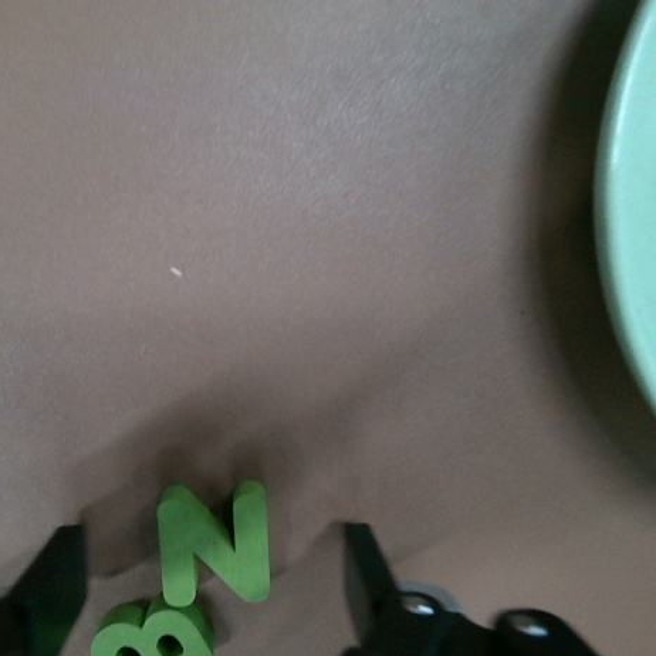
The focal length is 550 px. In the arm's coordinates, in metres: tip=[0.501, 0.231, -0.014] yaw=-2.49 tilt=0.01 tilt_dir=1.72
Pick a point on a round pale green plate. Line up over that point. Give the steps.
Round pale green plate: pixel (639, 259)
Going straight down, the gripper lands at: (213, 543)
Offset right in the image ≈ 0.102 m
Offset up in the image ≈ 0.082 m
Image right, in the arm's axes = (cos(yaw), sin(yaw)) = (cos(-2.49), sin(-2.49)) = (-0.795, -0.606)
Image up, in the arm's axes = (-sin(yaw), cos(yaw)) = (0.606, -0.795)
Move = offset right · image right + offset up · image up = 0.102 · (-0.795, -0.606) + 0.082 · (0.606, -0.795) = (-0.031, -0.127) m
Goal = tip + move = (0.501, 0.231) + (-0.031, -0.127) = (0.470, 0.104) m
Distance to move = √((-0.031)² + (-0.127)²) = 0.131 m
Lined up before the move (within 0.02 m)? 0.131 ≥ 0.02, so no
